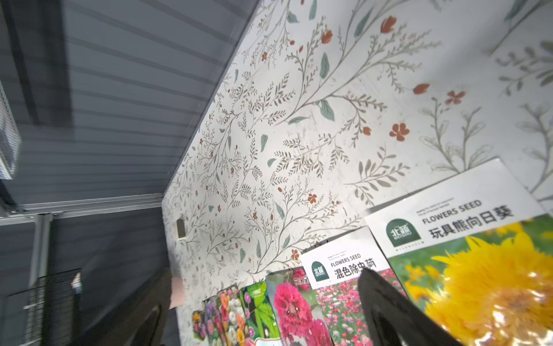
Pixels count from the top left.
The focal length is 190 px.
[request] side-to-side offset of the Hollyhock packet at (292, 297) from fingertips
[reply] 1.5 in right to line up with the Hollyhock packet at (292, 297).
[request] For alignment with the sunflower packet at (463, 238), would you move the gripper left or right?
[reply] Should be right.
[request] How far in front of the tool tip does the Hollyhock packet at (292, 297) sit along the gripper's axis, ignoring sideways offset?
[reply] It's 4.9 in.
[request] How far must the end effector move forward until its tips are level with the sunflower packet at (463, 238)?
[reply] That'd be 2.3 in.
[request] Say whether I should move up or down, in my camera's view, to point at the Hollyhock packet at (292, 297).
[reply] Down, in the image.
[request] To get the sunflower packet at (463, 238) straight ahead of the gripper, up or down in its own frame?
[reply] In the gripper's frame, pointing straight at the sunflower packet at (463, 238) requires the gripper to move down.
